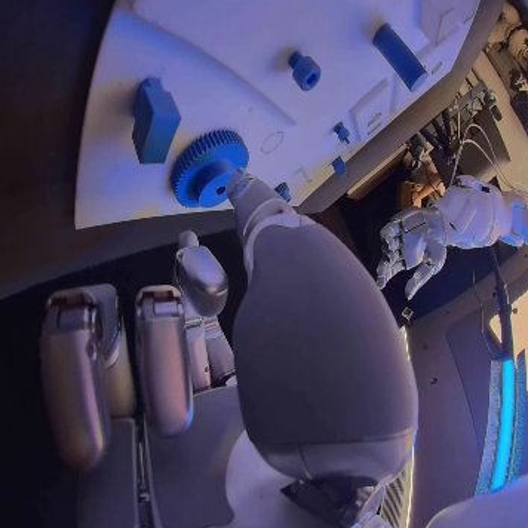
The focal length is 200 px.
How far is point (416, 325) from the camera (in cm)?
205.1
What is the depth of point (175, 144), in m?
0.111
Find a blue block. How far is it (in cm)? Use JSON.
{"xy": [157, 119], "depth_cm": 6.3}
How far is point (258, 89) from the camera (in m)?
0.095
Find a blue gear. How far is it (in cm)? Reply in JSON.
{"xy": [202, 172], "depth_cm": 12.9}
